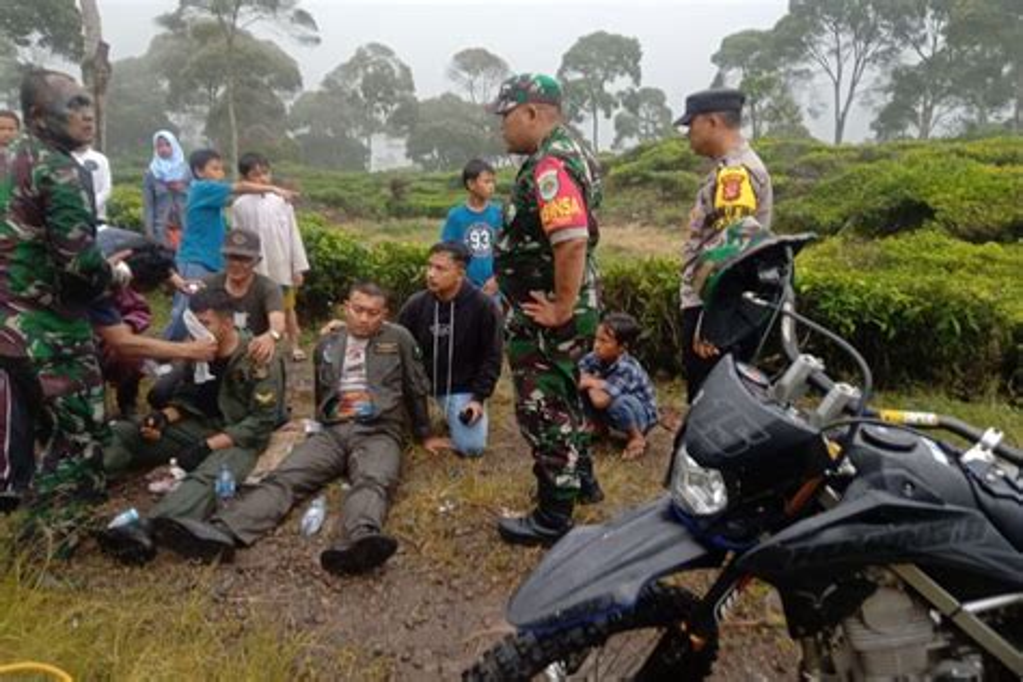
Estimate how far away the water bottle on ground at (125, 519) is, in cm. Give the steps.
Edge pixels: (106, 526), (139, 512)
Physical span ≈ 13.5 cm
Apparent span = √((139 − 106)² + (526 − 512)²) = 36 px
Focal length ≈ 710 px
Depth = focal length × physical span / apparent span = 710 × 13.5 / 36 = 266.2 cm
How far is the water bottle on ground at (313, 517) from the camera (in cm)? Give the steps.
Edge pixels: (324, 494), (304, 535)
Physical span ≈ 19.7 cm
Apparent span = √((324 − 304)² + (535 − 494)²) = 46 px
Depth = focal length × physical span / apparent span = 710 × 19.7 / 46 = 304.1 cm
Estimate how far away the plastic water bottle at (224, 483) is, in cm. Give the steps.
Edge pixels: (227, 467), (222, 502)
Physical span ≈ 15.7 cm
Apparent span = √((227 − 222)² + (502 − 467)²) = 35 px
Depth = focal length × physical span / apparent span = 710 × 15.7 / 35 = 318.5 cm
